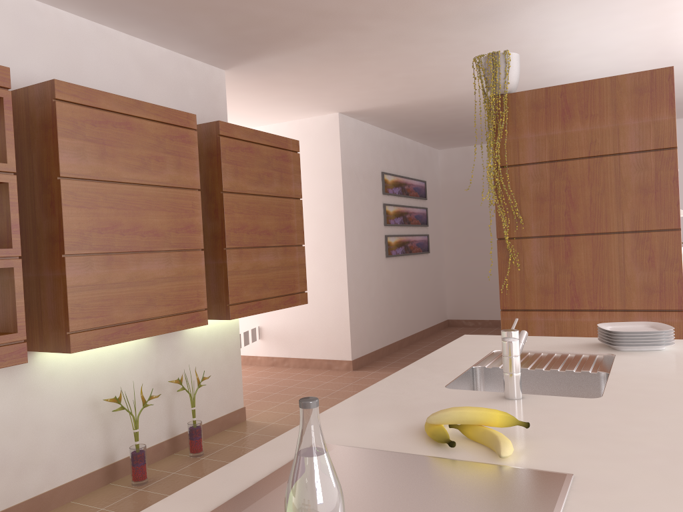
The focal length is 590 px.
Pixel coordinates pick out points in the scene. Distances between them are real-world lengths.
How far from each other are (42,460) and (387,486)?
2.48m

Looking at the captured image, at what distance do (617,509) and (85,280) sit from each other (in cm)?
240

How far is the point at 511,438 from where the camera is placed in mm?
1192

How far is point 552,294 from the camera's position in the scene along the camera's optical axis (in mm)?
3192

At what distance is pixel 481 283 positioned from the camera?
320 inches

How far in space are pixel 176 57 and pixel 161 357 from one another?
1890mm

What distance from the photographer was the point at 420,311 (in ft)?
24.4

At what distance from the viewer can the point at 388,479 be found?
1.00 m

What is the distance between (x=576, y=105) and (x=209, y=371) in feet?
9.01

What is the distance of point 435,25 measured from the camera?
3.54m

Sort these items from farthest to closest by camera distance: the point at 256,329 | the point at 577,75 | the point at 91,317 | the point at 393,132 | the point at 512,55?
the point at 393,132
the point at 256,329
the point at 577,75
the point at 512,55
the point at 91,317

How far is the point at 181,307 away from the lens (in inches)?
126

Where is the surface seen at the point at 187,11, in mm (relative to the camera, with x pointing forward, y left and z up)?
(3139, 816, 1301)

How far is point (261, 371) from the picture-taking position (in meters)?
5.96

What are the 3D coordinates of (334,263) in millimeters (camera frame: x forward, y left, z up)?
(5776, 68, -75)

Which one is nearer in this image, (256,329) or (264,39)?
(264,39)

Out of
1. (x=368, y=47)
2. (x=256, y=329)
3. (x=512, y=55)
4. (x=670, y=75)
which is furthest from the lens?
(x=256, y=329)

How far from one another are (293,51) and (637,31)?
2245 mm

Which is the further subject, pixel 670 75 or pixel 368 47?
pixel 368 47

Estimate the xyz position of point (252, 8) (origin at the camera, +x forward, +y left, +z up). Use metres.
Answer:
(3.15, 0.47, 1.32)

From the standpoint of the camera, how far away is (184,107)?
3.81m

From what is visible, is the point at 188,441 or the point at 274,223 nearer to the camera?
the point at 188,441

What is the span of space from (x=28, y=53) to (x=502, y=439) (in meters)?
2.86
